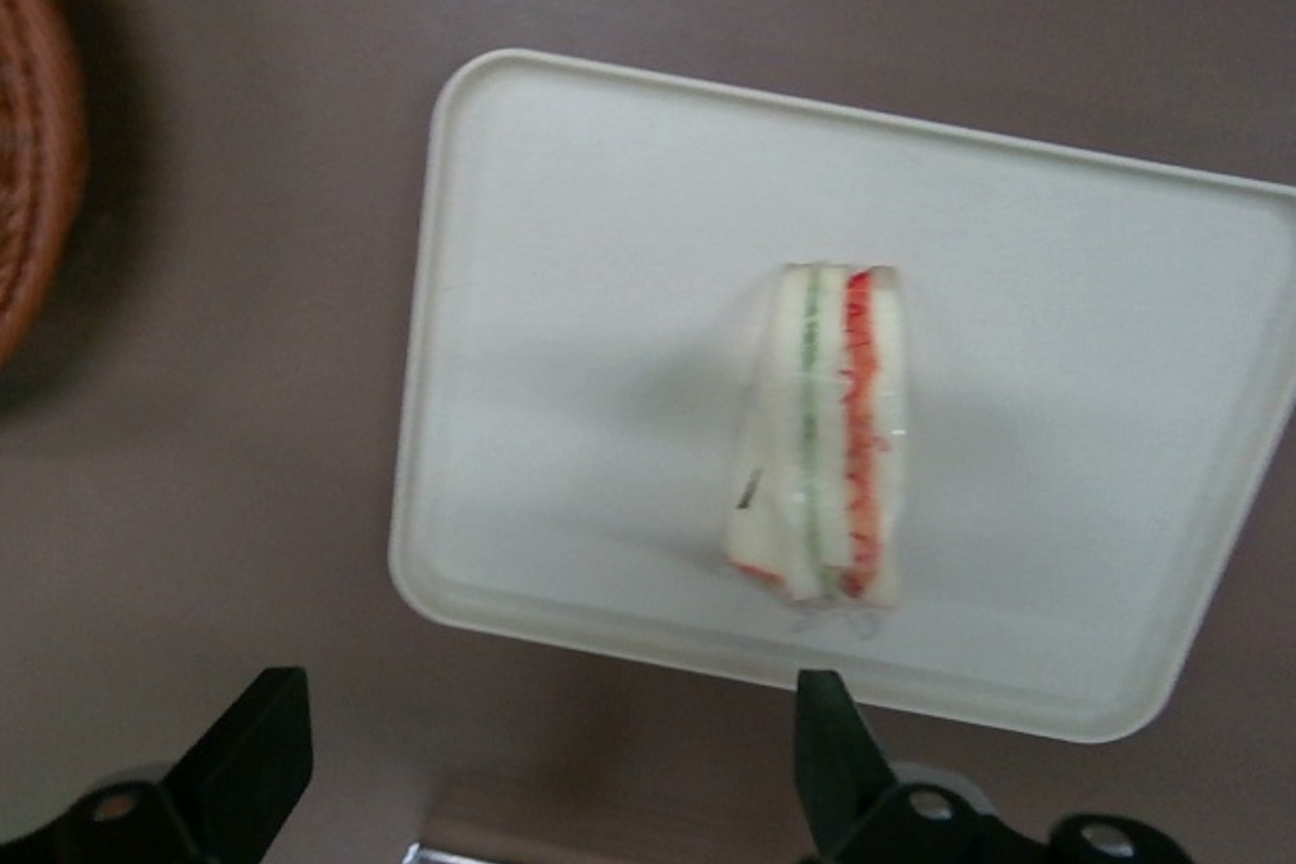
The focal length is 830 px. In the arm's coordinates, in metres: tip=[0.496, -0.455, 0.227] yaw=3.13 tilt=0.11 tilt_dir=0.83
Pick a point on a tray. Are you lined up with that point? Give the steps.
Tray: at (573, 320)
Going straight down, the gripper lands at: (627, 409)
Offset right in the image ~ -0.023 m
Offset up in the image ~ 0.042 m
Image right, in the arm's axes = (cos(yaw), sin(yaw)) = (cos(3.13), sin(3.13)) = (-1.000, 0.012)
Image up, in the arm's axes = (-sin(yaw), cos(yaw)) = (-0.012, -1.000)
Move = offset right * image right + offset up * image up = -0.023 * (-1.000, 0.012) + 0.042 * (-0.012, -1.000) = (0.022, -0.042) m
New position = tip + move = (0.496, -0.455) + (0.022, -0.042) = (0.518, -0.497) m
Length of the move = sqrt(0.022**2 + (-0.042)**2) = 0.047 m
Lined up (within 0.02 m)? 0.047 >= 0.02, so no
